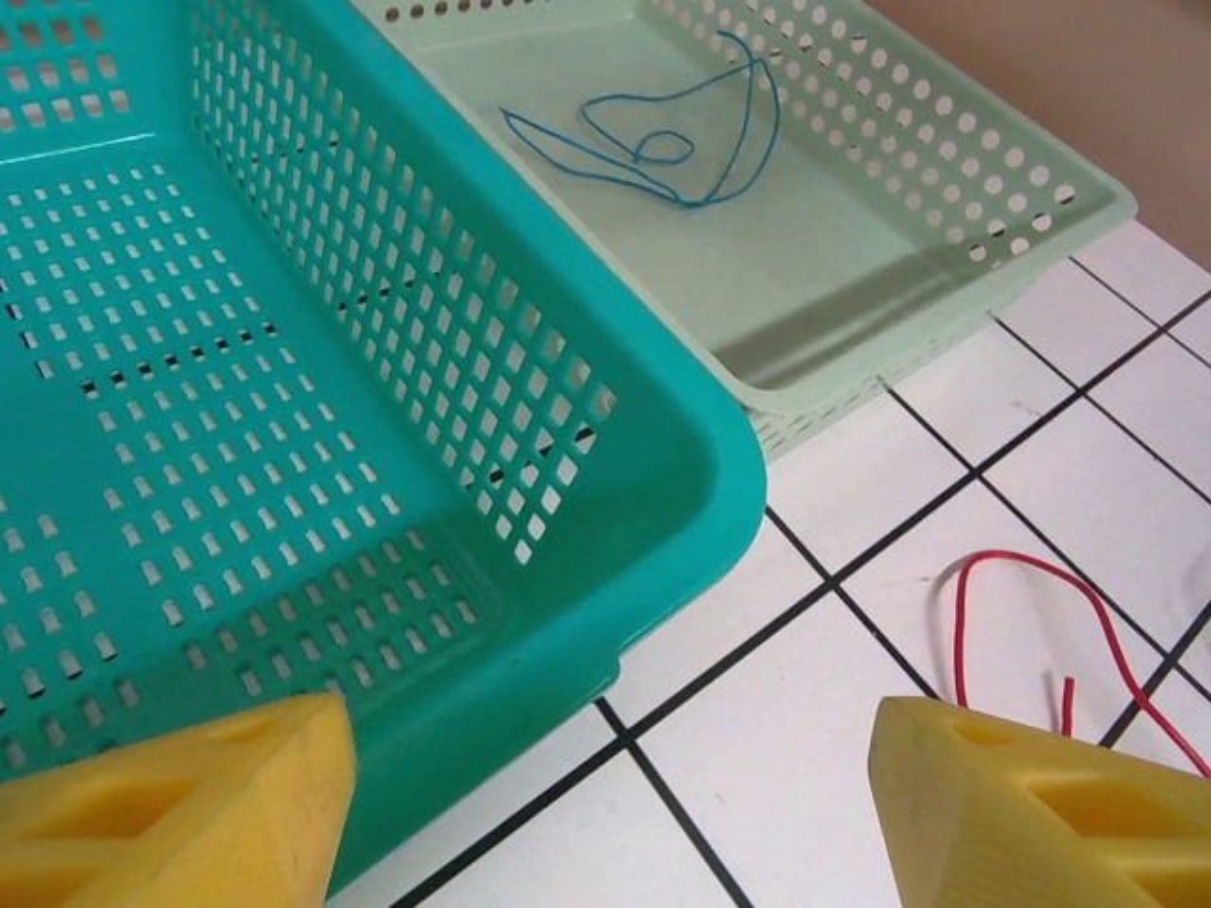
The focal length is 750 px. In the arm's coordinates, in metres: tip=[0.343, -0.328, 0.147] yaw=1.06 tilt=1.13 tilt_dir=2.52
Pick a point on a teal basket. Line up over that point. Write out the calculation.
Teal basket: pixel (347, 434)
Going straight down, the gripper lands at: (494, 886)
Offset right in the image ~ -0.066 m
Offset up in the image ~ 0.138 m
Image right, in the arm's axes = (cos(yaw), sin(yaw)) = (cos(1.06), sin(1.06)) = (0.489, 0.872)
Image up, in the arm's axes = (-sin(yaw), cos(yaw)) = (-0.872, 0.489)
Move = offset right * image right + offset up * image up = -0.066 * (0.489, 0.872) + 0.138 * (-0.872, 0.489) = (-0.153, 0.010) m
New position = tip + move = (0.343, -0.328) + (-0.153, 0.010) = (0.190, -0.318) m
Length of the move = sqrt((-0.153)**2 + 0.010**2) = 0.153 m
Lined up before the move (within 0.02 m)? 0.153 >= 0.02, so no
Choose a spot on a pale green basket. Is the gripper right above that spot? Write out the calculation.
Pale green basket: pixel (911, 203)
Going straight down, the gripper lands at: (494, 886)
Offset right in the image ~ 0.191 m
Offset up in the image ~ 0.328 m
Image right, in the arm's axes = (cos(yaw), sin(yaw)) = (cos(1.06), sin(1.06)) = (0.489, 0.872)
Image up, in the arm's axes = (-sin(yaw), cos(yaw)) = (-0.872, 0.489)
Move = offset right * image right + offset up * image up = 0.191 * (0.489, 0.872) + 0.328 * (-0.872, 0.489) = (-0.193, 0.327) m
New position = tip + move = (0.343, -0.328) + (-0.193, 0.327) = (0.150, -0.001) m
Length of the move = sqrt((-0.193)**2 + 0.327**2) = 0.380 m
Lined up (within 0.02 m)? 0.380 >= 0.02, so no
